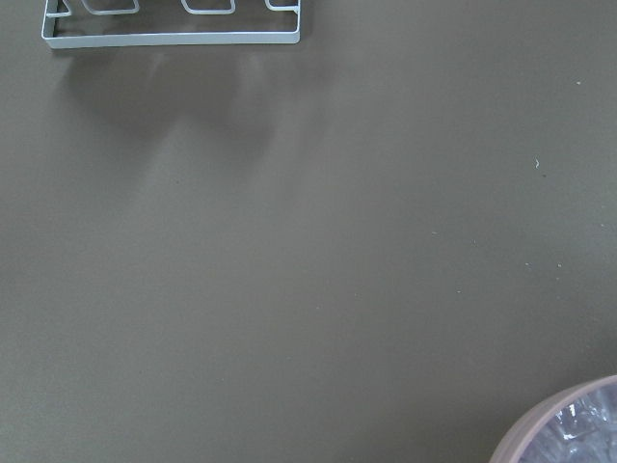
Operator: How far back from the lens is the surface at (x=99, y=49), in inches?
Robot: 15.8 in, roughly.
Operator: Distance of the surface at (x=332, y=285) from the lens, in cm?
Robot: 34.9 cm.
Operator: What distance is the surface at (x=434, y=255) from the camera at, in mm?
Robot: Around 353 mm.
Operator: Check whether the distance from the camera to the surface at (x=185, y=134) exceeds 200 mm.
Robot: Yes.
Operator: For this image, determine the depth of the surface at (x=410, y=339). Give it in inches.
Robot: The camera is 13.3 in from the surface at (x=410, y=339).
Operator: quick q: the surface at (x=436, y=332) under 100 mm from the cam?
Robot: No.
